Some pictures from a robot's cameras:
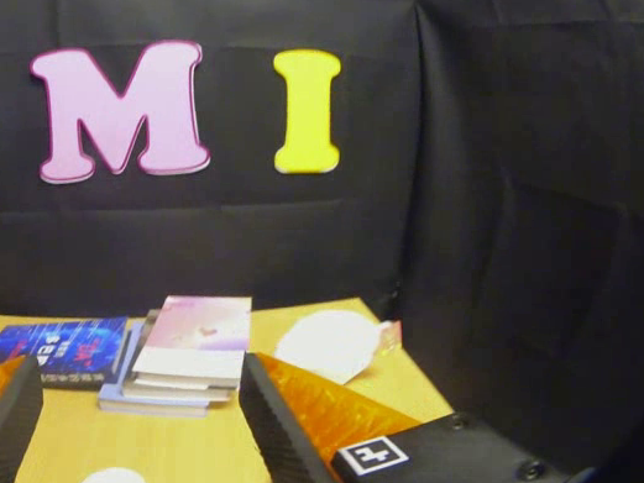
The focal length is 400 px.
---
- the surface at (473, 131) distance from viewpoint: 920 millimetres
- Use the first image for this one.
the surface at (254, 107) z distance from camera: 826 millimetres
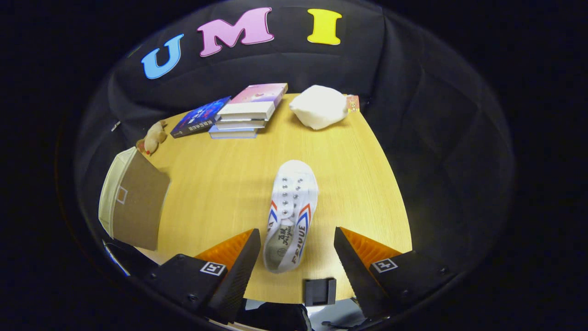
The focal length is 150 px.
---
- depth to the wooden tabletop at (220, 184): 333 millimetres
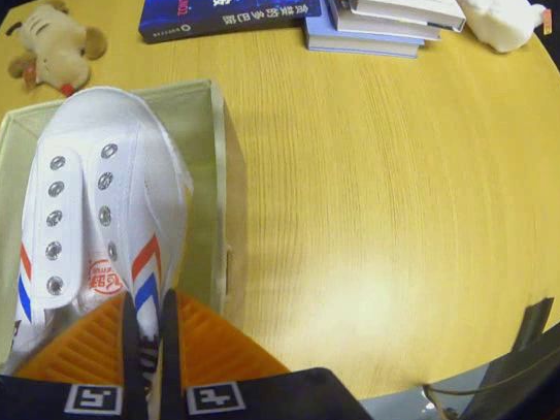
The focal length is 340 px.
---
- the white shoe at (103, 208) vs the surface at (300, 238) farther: the surface at (300, 238)
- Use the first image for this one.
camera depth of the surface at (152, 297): 871 millimetres
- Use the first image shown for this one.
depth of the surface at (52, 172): 679 millimetres
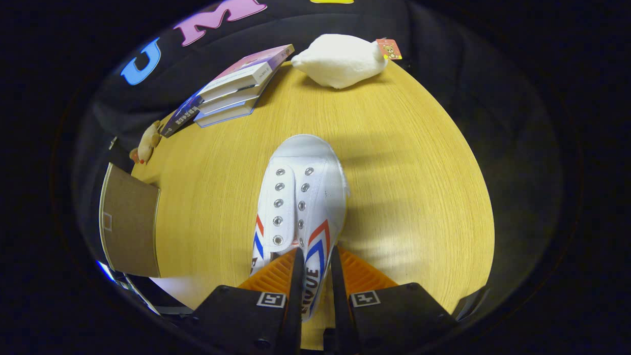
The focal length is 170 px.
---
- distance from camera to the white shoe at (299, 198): 146 millimetres
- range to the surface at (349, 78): 247 millimetres
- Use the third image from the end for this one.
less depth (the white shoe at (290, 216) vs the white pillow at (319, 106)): the white shoe
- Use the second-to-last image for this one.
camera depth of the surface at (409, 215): 366 millimetres
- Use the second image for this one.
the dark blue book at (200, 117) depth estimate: 437 millimetres
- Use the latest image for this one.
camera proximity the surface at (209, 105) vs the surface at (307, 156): the surface at (307, 156)
